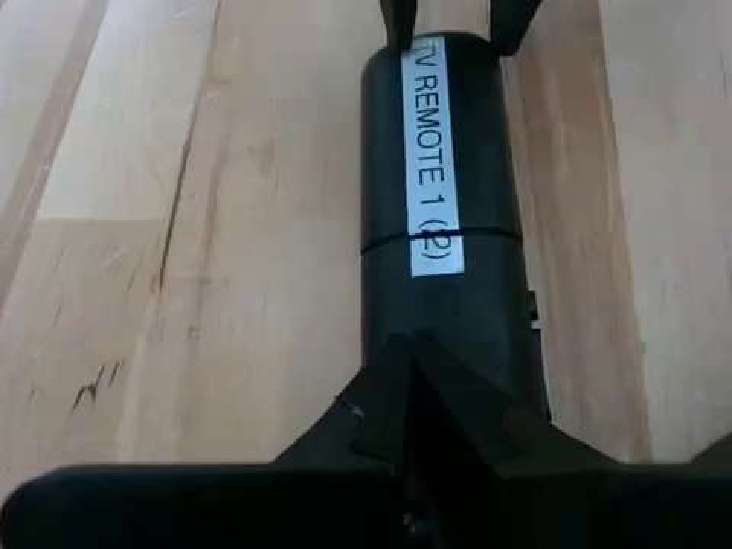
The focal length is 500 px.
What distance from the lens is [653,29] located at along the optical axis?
0.136 m

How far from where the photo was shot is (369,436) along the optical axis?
0.207 ft

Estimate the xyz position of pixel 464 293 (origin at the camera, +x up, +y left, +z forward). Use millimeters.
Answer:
(-4, -20, 99)

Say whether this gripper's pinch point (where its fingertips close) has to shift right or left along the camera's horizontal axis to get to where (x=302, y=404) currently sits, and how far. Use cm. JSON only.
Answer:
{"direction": "left", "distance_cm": 2.4}

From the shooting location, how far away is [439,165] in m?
0.108

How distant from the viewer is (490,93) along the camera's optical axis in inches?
4.57

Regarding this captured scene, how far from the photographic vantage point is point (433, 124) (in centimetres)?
11.1

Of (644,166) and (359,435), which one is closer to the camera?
(359,435)

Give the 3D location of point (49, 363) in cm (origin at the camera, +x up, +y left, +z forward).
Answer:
(-2.2, 7.7, 11.9)

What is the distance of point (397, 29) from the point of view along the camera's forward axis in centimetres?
11.6

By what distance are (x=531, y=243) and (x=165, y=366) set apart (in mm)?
93

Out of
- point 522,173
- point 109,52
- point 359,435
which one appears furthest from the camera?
point 109,52

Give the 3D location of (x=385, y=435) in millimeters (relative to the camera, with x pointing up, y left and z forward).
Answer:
(-21, -2, 64)

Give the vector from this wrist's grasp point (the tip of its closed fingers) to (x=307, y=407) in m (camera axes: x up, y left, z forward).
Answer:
(-0.011, 0.023, 0.003)

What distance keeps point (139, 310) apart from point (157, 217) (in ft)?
0.082

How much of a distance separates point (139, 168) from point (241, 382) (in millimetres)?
66

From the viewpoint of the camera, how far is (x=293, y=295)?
4.74 inches

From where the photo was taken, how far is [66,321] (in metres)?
0.122

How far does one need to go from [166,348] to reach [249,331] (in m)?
0.020

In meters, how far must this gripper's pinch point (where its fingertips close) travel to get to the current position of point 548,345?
0.032

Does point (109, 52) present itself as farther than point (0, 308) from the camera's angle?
Yes

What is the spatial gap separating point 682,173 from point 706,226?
0.048ft

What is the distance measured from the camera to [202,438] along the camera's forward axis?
0.111 meters

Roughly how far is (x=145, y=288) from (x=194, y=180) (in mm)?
31

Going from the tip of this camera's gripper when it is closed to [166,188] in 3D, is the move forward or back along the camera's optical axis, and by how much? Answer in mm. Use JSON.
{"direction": "forward", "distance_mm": 23}

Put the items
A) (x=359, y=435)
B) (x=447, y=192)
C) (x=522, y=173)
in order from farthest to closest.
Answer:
(x=522, y=173) → (x=447, y=192) → (x=359, y=435)
